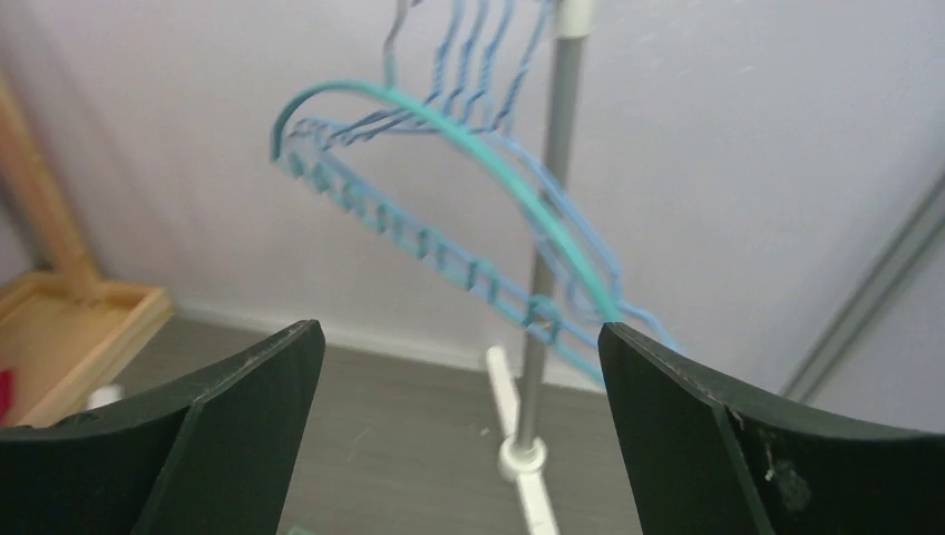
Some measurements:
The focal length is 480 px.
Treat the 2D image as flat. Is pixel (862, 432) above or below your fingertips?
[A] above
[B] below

B

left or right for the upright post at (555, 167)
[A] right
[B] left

A

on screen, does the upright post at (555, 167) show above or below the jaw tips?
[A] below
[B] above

B

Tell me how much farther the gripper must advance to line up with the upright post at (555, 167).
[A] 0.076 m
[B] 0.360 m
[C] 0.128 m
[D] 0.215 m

D

